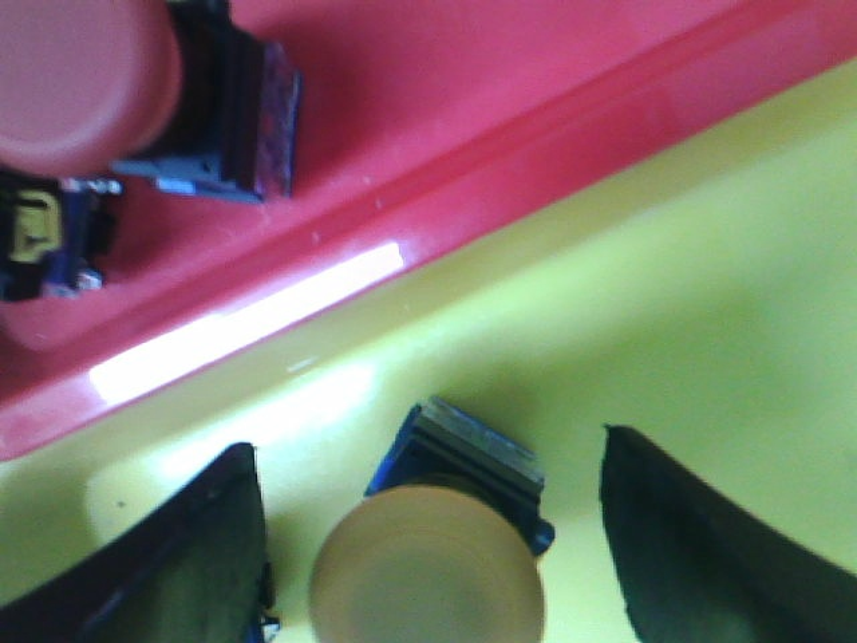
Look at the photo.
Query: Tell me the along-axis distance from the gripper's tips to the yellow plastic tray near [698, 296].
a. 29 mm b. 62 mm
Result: b
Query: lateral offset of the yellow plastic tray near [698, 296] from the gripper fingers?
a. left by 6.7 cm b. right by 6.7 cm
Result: b
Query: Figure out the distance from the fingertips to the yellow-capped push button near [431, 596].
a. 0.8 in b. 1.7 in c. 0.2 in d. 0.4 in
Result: a
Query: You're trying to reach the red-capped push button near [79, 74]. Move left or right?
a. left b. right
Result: a
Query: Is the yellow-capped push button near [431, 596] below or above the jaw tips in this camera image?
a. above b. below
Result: b
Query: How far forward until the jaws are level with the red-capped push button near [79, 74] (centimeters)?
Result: 0.6 cm.
